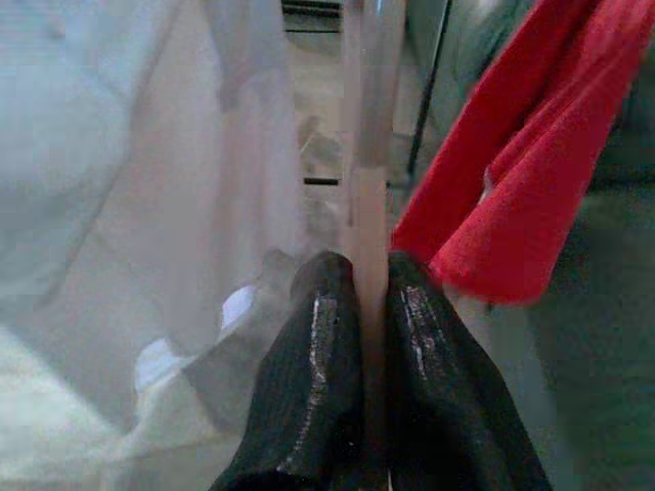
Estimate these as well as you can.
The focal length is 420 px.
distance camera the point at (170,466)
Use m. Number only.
0.617
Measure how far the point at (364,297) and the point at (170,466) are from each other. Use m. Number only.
0.678
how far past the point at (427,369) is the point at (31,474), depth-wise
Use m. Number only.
0.533
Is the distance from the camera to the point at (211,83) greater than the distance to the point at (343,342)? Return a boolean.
true
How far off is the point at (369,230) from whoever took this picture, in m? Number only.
0.080
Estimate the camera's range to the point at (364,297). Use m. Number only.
0.075
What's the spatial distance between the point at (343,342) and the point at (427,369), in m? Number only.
0.013
